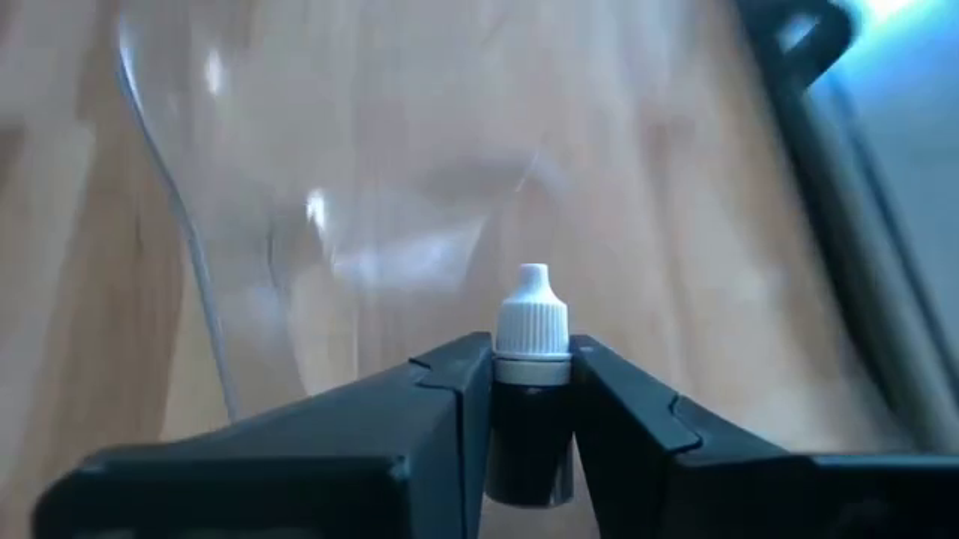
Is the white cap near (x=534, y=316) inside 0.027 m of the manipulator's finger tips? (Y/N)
Y.
